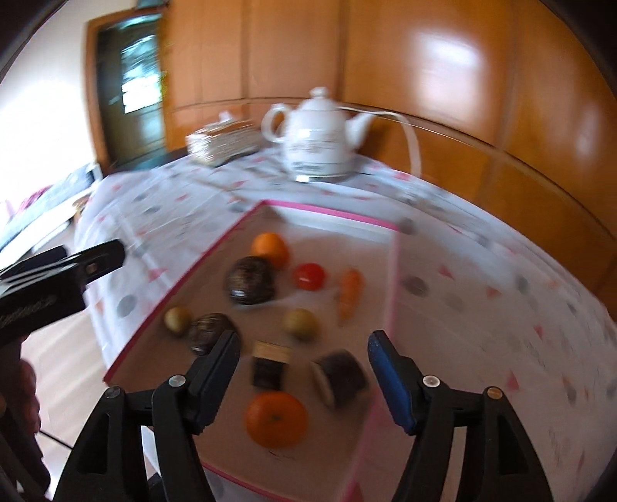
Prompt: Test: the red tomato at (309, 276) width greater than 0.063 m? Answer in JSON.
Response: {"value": false}

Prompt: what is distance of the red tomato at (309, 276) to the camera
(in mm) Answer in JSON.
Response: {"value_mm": 218}

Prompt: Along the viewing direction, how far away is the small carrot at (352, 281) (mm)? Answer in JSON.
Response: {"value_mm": 218}

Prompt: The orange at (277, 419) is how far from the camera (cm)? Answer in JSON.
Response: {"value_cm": 11.3}

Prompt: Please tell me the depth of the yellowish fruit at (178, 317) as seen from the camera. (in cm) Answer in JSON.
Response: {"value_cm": 17.4}

